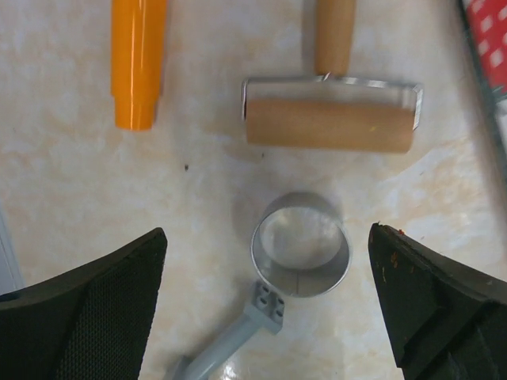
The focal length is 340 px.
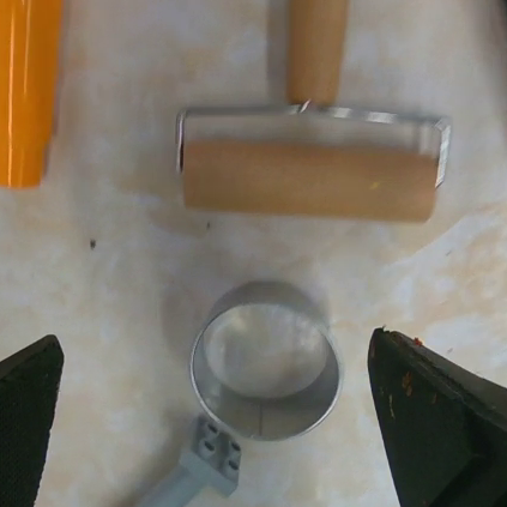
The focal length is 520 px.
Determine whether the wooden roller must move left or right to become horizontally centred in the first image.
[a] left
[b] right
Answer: a
